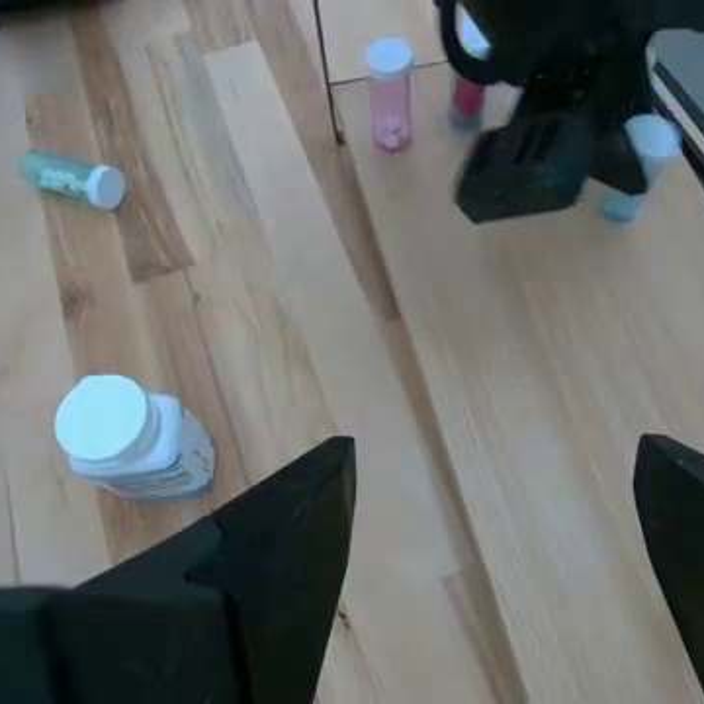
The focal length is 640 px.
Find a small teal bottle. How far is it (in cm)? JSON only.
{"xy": [87, 182], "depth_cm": 39.9}
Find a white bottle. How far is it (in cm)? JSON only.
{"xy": [133, 440], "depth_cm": 27.0}
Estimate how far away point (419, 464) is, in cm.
35.3
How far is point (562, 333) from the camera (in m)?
0.338
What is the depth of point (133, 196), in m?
0.424
